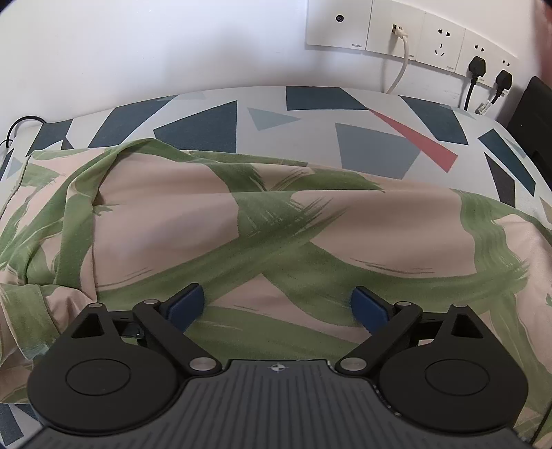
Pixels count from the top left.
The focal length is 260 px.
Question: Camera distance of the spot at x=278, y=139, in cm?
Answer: 25.3

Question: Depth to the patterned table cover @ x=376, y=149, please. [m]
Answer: 0.250

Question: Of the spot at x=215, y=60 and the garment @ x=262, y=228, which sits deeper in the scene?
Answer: spot at x=215, y=60

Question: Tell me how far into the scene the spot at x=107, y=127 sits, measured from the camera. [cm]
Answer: 28.1

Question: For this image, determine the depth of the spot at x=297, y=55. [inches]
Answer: 12.0

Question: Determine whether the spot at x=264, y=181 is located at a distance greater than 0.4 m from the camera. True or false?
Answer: False.

